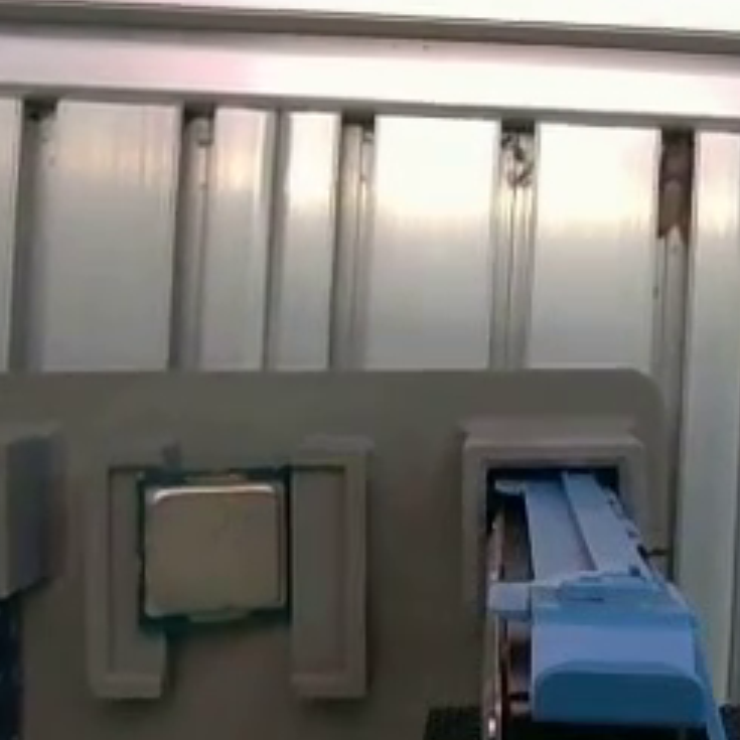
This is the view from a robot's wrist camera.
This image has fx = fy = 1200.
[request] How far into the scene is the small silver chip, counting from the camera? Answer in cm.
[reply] 28 cm
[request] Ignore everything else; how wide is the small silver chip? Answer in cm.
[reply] 3 cm
